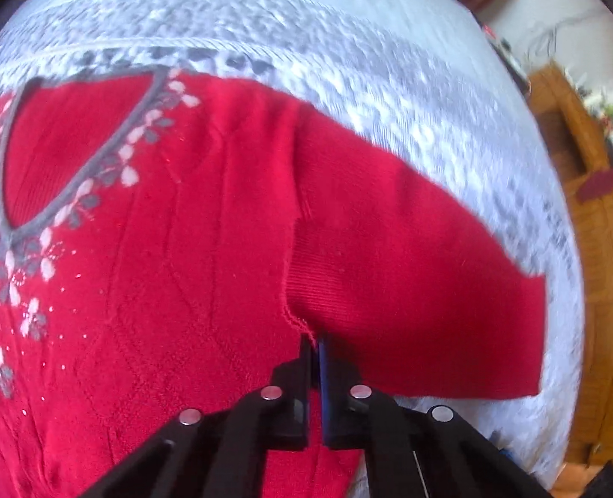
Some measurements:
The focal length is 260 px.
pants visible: no
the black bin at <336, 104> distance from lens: not in frame
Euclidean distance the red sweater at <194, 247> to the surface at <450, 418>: 0.13 m
